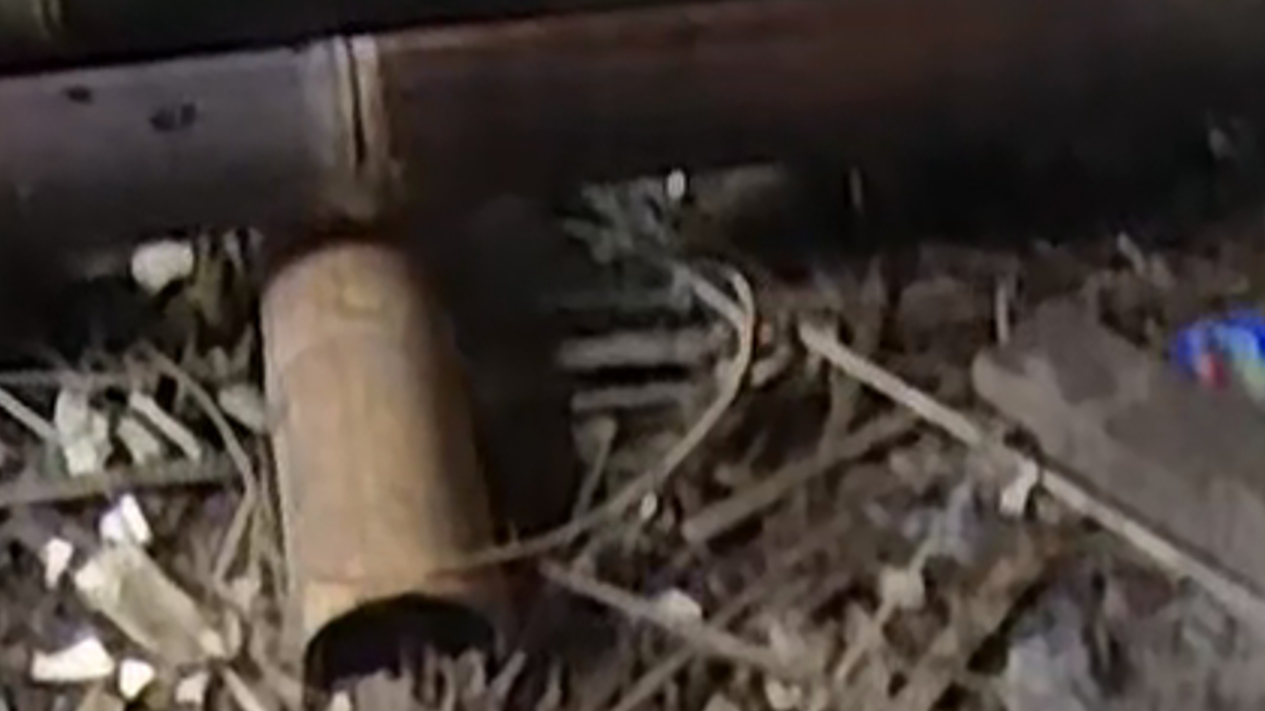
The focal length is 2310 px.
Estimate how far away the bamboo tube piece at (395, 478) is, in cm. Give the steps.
Edges: (347, 237), (392, 640)
Real size ≈ 15.4 cm
Size in the image = √((392 − 347)² + (640 − 237)²) = 406 px
Depth = focal length × real size ÷ size in the image = 2310 × 15.4 ÷ 406 = 87.6 cm
